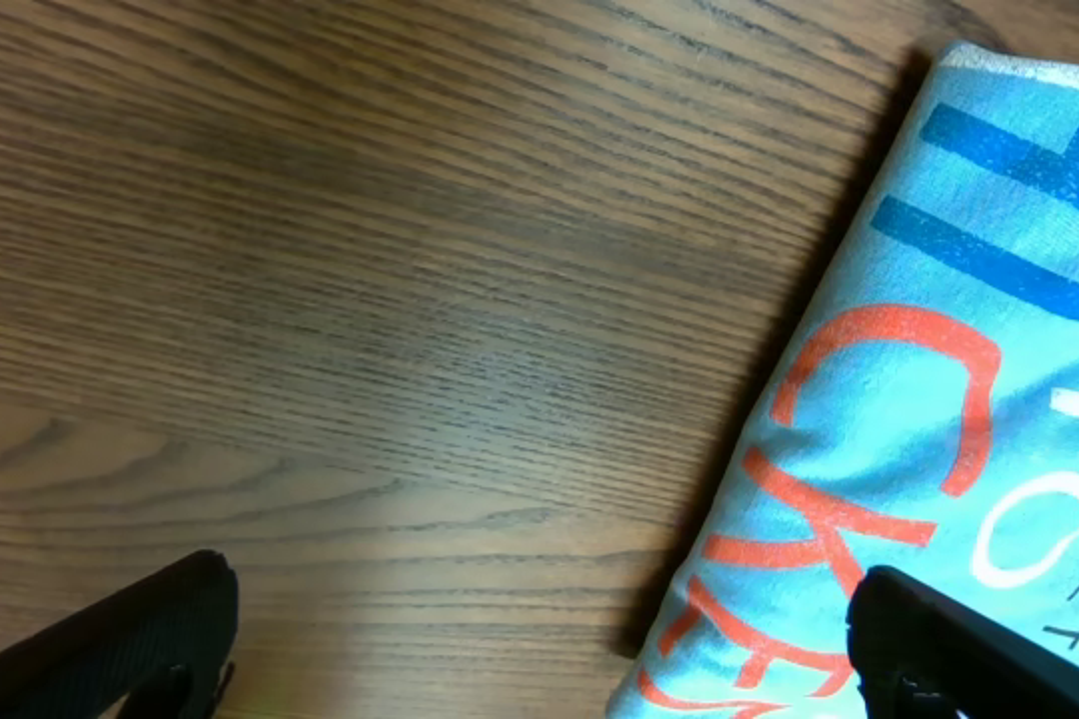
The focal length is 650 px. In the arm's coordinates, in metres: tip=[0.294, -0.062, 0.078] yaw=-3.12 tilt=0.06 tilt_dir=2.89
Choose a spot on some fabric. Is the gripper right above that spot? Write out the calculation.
Fabric: at (960, 452)
Where the gripper would land: (526, 336)
Error right in the image ≈ 0.115 m
Error up in the image ≈ -0.025 m
Image right, in the arm's axes = (cos(yaw), sin(yaw)) = (cos(-3.12), sin(-3.12)) = (-1.000, -0.022)
Image up, in the arm's axes = (-sin(yaw), cos(yaw)) = (0.022, -1.000)
Move = error right × image right + error up × image up = 0.115 × (-1.000, -0.022) + (-0.025) × (0.022, -1.000) = (-0.116, 0.022) m
Target = tip + move = (0.294, -0.062) + (-0.116, 0.022) = (0.178, -0.040) m
Length of the move = √((-0.116)² + 0.022²) = 0.118 m
Lined up (within 0.02 m)? 0.118 ≥ 0.02, so no
